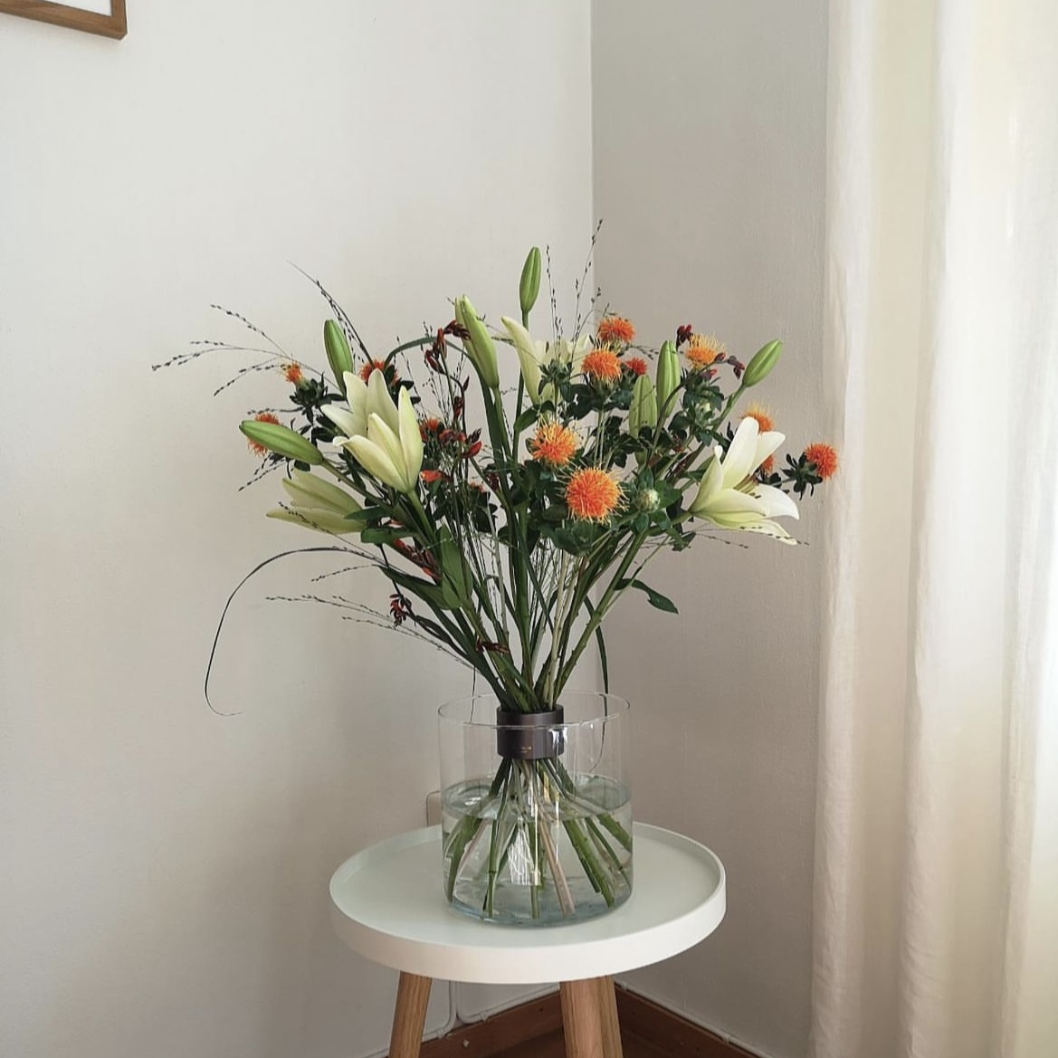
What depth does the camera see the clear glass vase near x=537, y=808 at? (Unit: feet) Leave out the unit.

5.8

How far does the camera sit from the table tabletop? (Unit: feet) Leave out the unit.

5.6

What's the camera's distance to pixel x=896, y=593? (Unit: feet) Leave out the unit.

6.4

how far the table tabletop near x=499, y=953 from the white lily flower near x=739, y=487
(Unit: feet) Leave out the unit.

1.7

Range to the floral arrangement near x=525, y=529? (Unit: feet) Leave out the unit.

5.8

